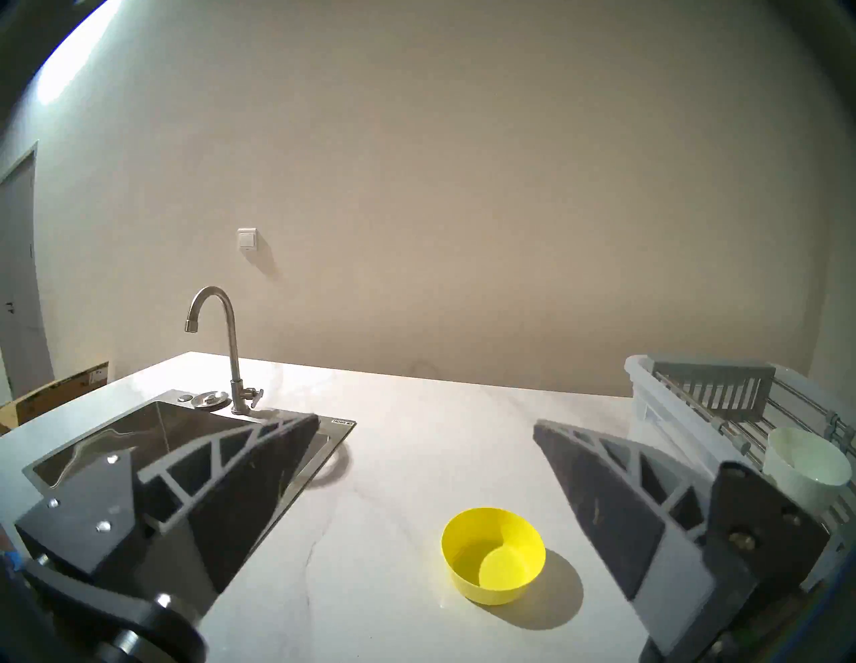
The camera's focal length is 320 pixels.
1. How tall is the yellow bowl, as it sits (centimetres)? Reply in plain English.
I'd say 4.5 cm.
